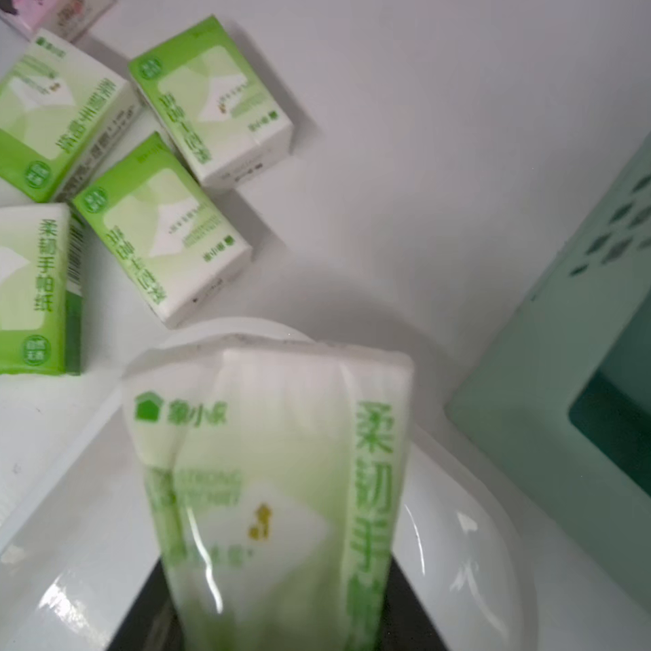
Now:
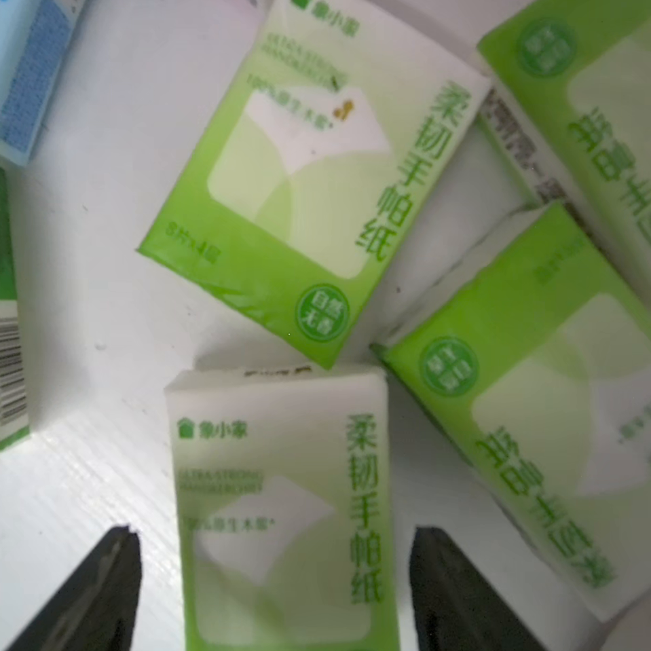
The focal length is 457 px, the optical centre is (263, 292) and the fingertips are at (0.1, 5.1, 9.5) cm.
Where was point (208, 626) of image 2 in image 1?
out of view
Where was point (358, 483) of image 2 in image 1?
[43, 251]
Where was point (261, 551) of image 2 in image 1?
out of view
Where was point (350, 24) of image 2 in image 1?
[61, 52]
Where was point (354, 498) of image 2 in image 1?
[40, 257]
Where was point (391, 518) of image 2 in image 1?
[61, 271]
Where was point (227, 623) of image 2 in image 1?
out of view
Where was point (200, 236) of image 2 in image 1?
out of view
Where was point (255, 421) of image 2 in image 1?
out of view
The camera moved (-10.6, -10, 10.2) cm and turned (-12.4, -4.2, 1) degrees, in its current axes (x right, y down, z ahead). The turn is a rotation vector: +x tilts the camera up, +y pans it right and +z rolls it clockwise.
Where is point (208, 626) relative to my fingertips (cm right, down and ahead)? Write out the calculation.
Same point in image 1: out of view, so can't triangulate
Depth by eye ≈ 9.2 cm
Right of the camera ≈ -1.1 cm
Down from the camera ≈ 6.3 cm
Offset = (right, down, depth) - fingertips = (-1.1, 6.3, 9.2) - (0.1, 5.1, 9.5) = (-1.2, 1.2, -0.3) cm
Between the fingers? yes
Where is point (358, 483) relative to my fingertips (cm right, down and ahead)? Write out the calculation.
Same point in image 1: (43, 251)
Lens distortion: small
Corrected for the turn = (43, 251) rotated by (12.4, 4.2, -1) degrees = (73, 154)
Shift in y = 154 - 483 = -329 px
Pixels from centre = 154 - 292 = -138 px
Depth = (focal length × move down - pixels from centre × move ahead) / shift = (457 × (-10) - (-138) × 10.2) / (-329) = (-4570 - (-1407.6)) / (-329) = -3162.4 / (-329) = 9.6 cm
Right of the camera ≈ 2.0 cm
Down from the camera ≈ 3.7 cm
Offset = (right, down, depth) - fingertips = (2.0, 3.7, 9.6) - (0.1, 5.1, 9.5) = (1.9, -1.4, 0.1) cm
Between the fingers? maybe
